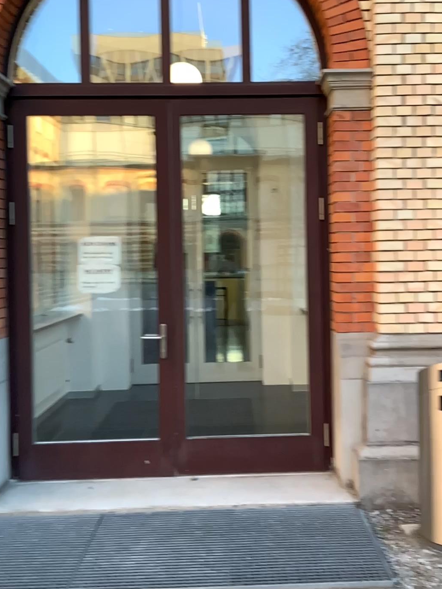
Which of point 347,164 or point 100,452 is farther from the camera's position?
point 100,452

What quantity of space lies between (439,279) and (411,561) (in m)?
1.81

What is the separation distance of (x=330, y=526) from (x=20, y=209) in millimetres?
2894

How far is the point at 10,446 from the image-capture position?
4.89 m

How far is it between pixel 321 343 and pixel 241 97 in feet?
6.16

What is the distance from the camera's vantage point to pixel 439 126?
4468 millimetres

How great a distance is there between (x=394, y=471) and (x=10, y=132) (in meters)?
3.45

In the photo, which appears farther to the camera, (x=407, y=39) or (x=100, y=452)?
(x=100, y=452)

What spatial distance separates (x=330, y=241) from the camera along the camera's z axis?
480 cm

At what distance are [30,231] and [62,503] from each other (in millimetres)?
1822

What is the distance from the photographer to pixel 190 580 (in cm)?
345

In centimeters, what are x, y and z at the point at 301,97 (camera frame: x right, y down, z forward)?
(59, -143, 486)

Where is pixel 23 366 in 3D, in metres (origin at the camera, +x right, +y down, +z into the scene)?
(-1.37, 0.49, 4.84)

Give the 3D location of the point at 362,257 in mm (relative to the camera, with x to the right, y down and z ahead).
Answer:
(970, -253, 4613)

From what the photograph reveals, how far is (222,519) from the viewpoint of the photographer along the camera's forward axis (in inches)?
165

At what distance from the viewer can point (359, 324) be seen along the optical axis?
15.3ft

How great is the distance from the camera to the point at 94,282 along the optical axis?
5017 millimetres

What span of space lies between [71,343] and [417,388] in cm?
246

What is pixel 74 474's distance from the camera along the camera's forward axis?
4.89 meters

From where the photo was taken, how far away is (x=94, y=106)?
4880 mm
